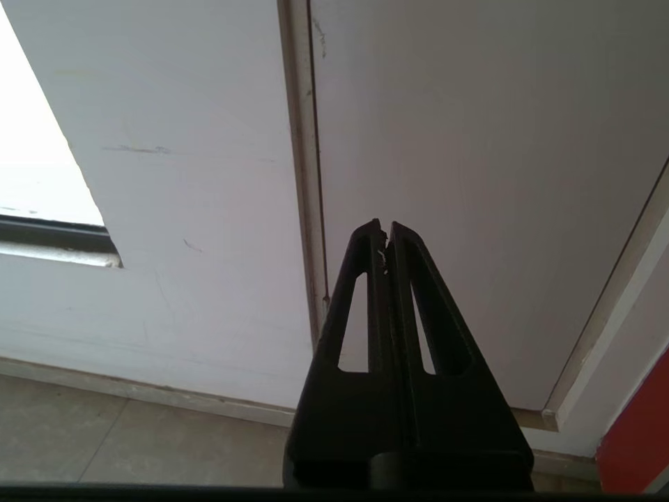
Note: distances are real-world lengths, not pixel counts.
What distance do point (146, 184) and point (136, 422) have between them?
30.21 inches

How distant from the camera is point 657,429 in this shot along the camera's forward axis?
0.769 m

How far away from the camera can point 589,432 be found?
0.982 meters

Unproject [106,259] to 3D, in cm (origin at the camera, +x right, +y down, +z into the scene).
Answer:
(-47.6, 1.7, 96.6)

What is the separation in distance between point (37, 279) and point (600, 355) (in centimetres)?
119.7

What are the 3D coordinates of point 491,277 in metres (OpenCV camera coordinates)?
(0.280, 0.046, 0.808)

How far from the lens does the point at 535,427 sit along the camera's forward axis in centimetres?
101.3

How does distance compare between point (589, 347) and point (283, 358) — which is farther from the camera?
point (283, 358)

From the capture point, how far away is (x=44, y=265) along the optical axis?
1.015 metres

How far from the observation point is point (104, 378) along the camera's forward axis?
1281 mm

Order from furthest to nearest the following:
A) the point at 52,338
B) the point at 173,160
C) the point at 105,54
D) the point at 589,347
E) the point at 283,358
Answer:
the point at 52,338
the point at 283,358
the point at 589,347
the point at 173,160
the point at 105,54

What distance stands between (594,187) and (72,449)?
1.343 m

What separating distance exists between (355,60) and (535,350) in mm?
655

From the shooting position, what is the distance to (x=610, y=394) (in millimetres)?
889

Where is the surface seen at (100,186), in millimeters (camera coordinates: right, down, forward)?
(-418, -115, 825)

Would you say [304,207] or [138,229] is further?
[138,229]

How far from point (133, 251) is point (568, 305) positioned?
0.834m

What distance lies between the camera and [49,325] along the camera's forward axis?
1.168m

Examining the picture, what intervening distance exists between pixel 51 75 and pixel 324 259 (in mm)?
522

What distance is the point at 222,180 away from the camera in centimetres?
76.2

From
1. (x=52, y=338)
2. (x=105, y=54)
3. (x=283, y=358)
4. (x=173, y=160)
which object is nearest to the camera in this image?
(x=105, y=54)

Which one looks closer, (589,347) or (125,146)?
(125,146)

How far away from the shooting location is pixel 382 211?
75.9 cm
